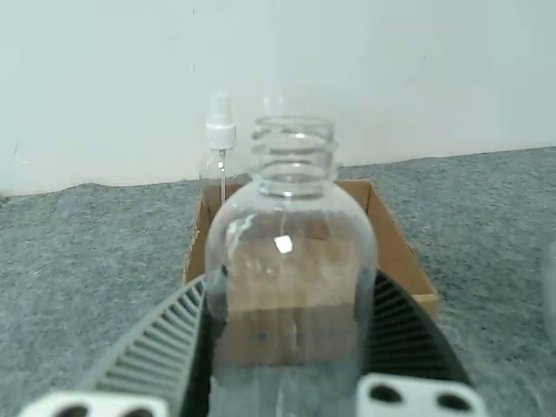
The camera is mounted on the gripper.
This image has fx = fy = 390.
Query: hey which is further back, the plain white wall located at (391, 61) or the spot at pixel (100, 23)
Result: the plain white wall located at (391, 61)
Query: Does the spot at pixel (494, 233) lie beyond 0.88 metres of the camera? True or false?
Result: false
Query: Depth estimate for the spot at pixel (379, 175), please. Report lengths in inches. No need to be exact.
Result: approximately 22 inches
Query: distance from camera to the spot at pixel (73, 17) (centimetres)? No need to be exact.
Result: approximately 46 centimetres
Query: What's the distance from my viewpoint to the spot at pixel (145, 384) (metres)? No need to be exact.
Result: approximately 0.08 metres
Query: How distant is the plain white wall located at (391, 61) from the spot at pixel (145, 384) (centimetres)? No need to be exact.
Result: approximately 56 centimetres
